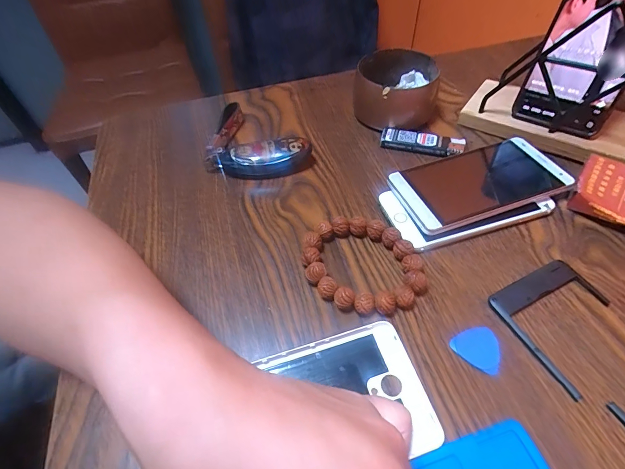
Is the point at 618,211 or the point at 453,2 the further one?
the point at 453,2

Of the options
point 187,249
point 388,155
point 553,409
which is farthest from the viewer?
point 388,155

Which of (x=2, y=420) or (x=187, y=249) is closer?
(x=187, y=249)

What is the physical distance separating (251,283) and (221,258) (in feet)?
0.12

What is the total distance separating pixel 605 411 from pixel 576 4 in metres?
0.31

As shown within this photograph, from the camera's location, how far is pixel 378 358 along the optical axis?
0.22 m

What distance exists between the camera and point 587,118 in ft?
1.04

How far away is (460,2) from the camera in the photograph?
0.96 m

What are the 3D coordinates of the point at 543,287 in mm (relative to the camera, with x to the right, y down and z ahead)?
(163, 38, 247)

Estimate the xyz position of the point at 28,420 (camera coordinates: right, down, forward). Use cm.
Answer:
(-33.9, 22.2, 41.8)

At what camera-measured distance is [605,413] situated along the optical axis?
202 millimetres

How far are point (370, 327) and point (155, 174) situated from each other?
0.833ft

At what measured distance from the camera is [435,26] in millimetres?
1004

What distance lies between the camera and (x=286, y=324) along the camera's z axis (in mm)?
241

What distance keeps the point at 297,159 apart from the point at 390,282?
0.486ft

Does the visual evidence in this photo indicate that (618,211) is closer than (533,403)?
No

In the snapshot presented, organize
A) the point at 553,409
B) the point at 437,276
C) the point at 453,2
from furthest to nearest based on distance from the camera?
the point at 453,2, the point at 437,276, the point at 553,409

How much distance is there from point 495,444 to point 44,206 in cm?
30.0

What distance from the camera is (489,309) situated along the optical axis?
0.24 meters

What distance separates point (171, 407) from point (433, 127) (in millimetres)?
350

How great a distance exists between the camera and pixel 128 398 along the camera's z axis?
13.6cm

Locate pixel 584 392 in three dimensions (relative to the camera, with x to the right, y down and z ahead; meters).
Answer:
(0.162, 0.094, 0.208)

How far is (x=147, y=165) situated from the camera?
0.35 meters
